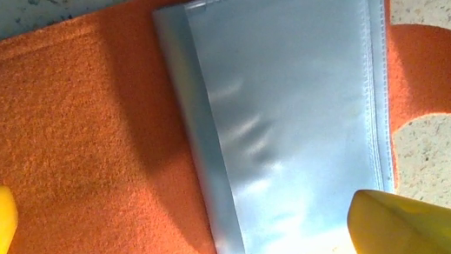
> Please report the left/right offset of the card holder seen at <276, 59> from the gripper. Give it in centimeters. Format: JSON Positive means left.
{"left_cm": -2.7}
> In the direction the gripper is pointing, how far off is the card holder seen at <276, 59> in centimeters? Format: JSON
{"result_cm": 2.0}
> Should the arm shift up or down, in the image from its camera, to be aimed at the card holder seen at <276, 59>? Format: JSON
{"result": "up"}
